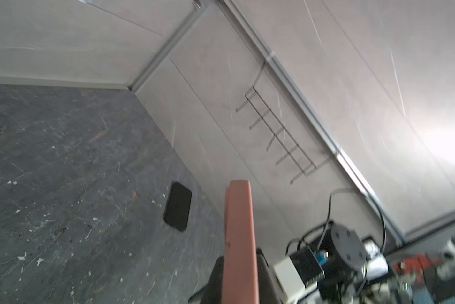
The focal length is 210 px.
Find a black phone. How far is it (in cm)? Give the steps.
Location: (180, 194)
Edges: (174, 228), (181, 184)
Apparent span = √((181 − 174)² + (228 − 184)²) = 45 px
Actual span ≈ 14.5 cm
Depth = focal length × actual span / apparent span = 210 × 14.5 / 45 = 67.7 cm
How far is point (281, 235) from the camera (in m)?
0.844
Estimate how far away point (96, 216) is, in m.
0.465
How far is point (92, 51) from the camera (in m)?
0.604
